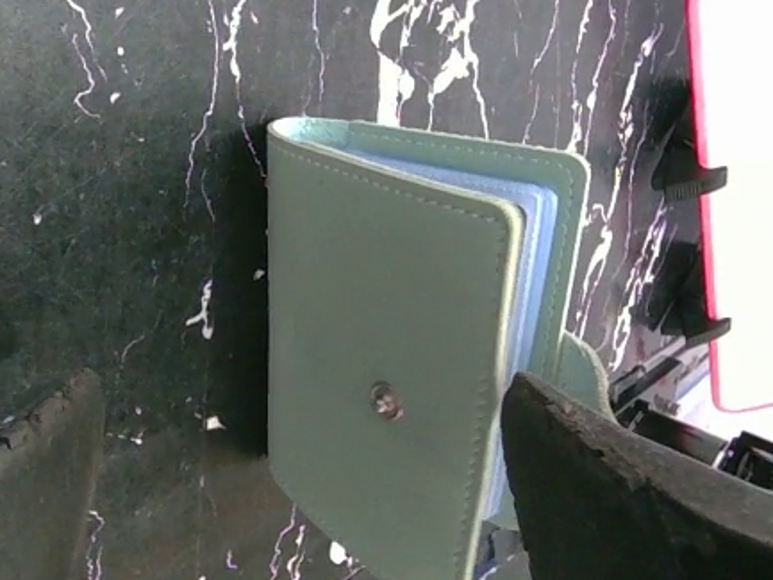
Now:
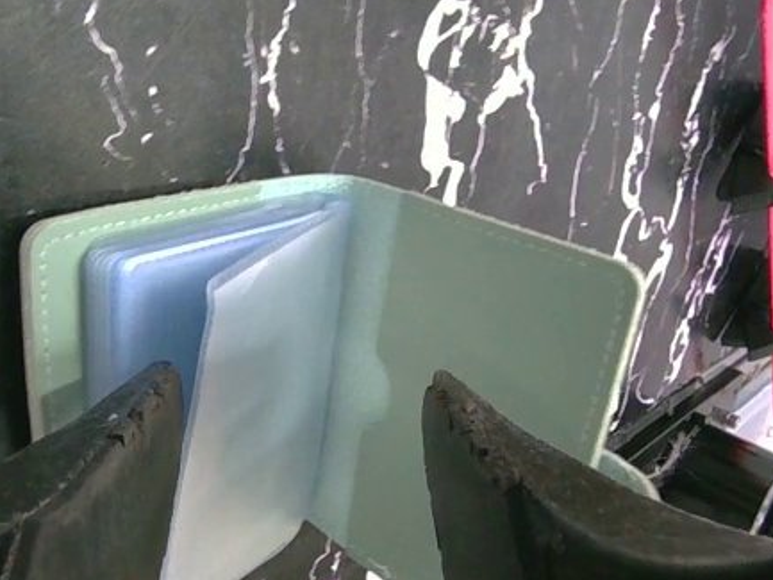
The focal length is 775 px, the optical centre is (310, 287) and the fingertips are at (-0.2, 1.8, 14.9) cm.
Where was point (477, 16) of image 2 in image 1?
out of view
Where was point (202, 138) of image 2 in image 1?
[167, 100]
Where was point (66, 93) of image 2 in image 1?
[38, 48]
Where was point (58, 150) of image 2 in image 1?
[30, 104]
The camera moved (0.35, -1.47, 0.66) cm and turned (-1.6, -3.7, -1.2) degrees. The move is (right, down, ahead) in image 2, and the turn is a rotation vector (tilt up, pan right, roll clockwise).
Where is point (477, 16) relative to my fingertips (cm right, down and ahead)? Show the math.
Match in image 1: out of view, so can't triangulate
Depth by eye ≈ 21.1 cm
Right of the camera = (x − centre x) × depth / focal length = (477 − 310) × 21.1 / 775 = 4.5 cm
Down from the camera = (y − centre y) × depth / focal length = (16 − 287) × 21.1 / 775 = -7.4 cm
From the fingertips = (right, down, depth) − fingertips = (4.5, -7.4, 21.1) − (-0.2, 1.8, 14.9) = (4.7, -9.2, 6.2) cm
Between the fingers? no
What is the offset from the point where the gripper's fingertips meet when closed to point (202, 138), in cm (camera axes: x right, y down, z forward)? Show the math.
Match in image 1: (167, 100)
Lens distortion: small
Corrected for the turn = (167, 100) rotated by (1.6, 3.7, 1.2) degrees = (222, 76)
Disparity in y = 76 − 138 = -62 px
Pixels from centre = 76 − 287 = -211 px
Depth = (focal length × move down − pixels from centre × move ahead) / disparity = (775 × (-1.47) − (-211) × 0.66) / (-62) = (-1139.25 − (-139.26)) / (-62) = -999.99 / (-62) = 16.1 cm
Right of the camera = (x − centre x) × depth / focal length = (202 − 310) × 16.1 / 775 = -2.2 cm
Down from the camera = (y − centre y) × depth / focal length = (138 − 287) × 16.1 / 775 = -3.1 cm
From the fingertips = (right, down, depth) − fingertips = (-2.2, -3.1, 16.1) − (-0.2, 1.8, 14.9) = (-2.0, -4.9, 1.2) cm
Between the fingers? no
